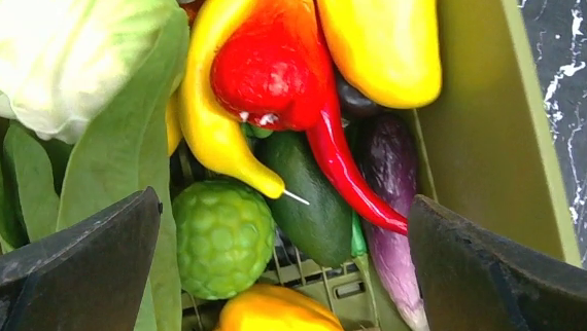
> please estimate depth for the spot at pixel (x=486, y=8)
~20.2 centimetres.
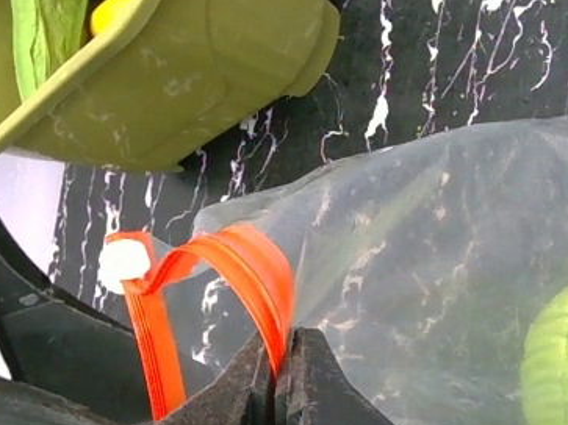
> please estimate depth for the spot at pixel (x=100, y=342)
~26.1 centimetres.
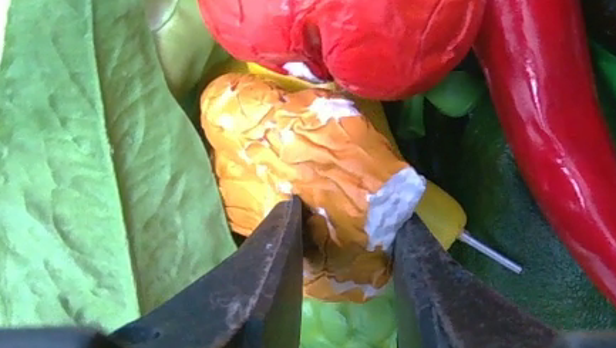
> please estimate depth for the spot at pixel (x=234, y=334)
~7.6 centimetres.
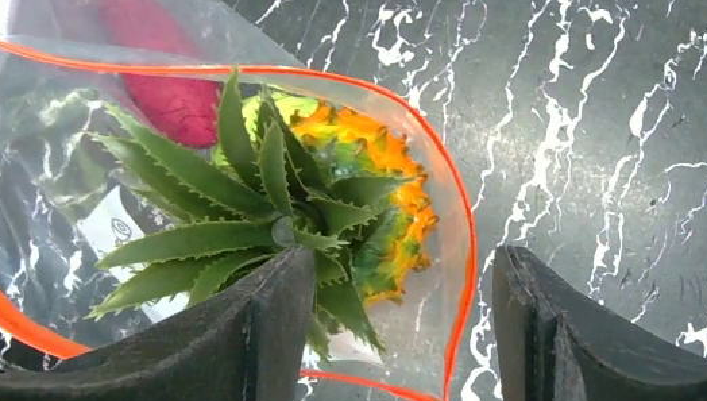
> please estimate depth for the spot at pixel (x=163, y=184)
~17.0 centimetres.
